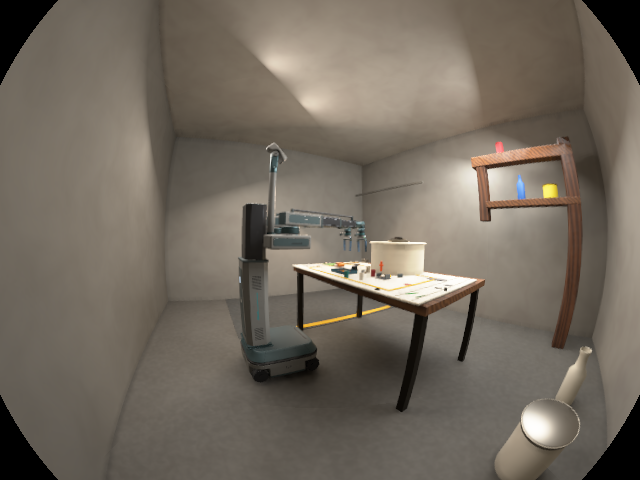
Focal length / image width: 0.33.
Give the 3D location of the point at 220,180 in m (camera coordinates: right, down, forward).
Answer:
(-1.635, -0.978, 3.168)

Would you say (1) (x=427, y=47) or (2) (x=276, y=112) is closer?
(1) (x=427, y=47)

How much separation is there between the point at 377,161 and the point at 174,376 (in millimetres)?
4664

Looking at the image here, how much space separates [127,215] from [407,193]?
3.930 meters

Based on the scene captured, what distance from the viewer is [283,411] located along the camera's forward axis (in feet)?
3.307

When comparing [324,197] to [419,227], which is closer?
[419,227]

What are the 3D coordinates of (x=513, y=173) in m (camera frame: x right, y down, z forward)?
(2.499, -0.859, 1.868)

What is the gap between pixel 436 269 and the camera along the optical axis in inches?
118.60

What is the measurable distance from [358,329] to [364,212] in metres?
2.822

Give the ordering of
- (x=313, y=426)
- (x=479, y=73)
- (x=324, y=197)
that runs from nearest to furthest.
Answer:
(x=313, y=426) → (x=479, y=73) → (x=324, y=197)

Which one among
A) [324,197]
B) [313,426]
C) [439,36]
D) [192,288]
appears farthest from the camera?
[324,197]

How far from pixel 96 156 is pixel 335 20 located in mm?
1828

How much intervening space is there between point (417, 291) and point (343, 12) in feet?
6.530

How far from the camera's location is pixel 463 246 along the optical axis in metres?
2.609

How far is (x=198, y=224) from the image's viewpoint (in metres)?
3.021

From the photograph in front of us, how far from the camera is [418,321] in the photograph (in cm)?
96.5

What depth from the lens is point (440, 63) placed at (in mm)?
1269

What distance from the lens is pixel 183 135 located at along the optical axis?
2720 millimetres

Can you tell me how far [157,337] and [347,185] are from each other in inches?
166.02

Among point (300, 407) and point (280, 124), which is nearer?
point (300, 407)

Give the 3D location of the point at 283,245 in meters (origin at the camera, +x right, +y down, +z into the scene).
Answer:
(-0.223, 0.034, 1.293)

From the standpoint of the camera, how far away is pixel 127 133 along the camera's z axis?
985 mm

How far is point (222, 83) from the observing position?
1.693 m
